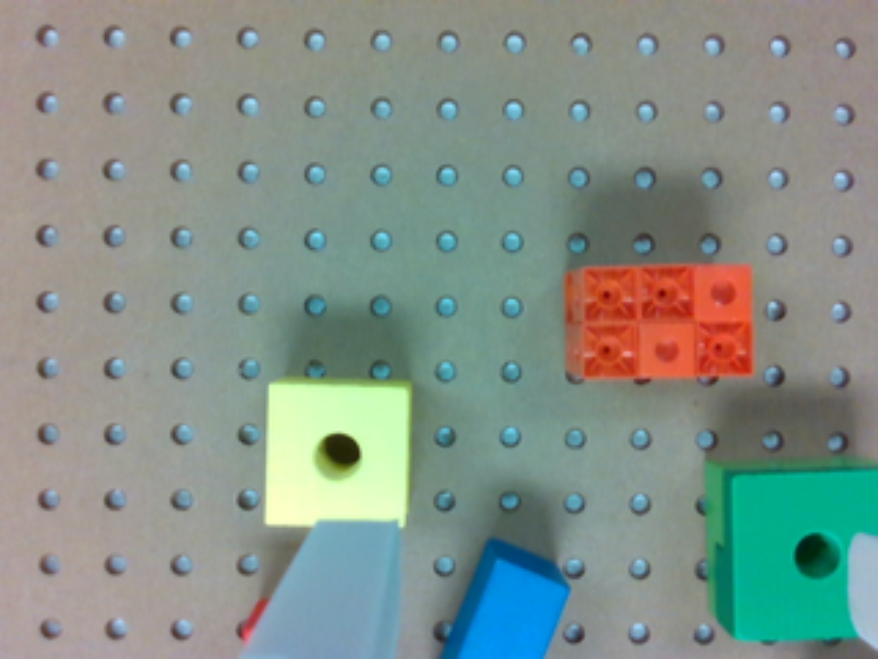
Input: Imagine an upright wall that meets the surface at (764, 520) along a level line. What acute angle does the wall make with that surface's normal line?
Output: ~1 deg.
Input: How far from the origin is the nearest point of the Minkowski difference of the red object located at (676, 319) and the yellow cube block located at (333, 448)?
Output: ~0.058 m.
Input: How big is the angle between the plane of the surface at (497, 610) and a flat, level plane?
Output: ~2 deg.
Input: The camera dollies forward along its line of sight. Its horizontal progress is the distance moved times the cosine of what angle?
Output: ~89 deg.
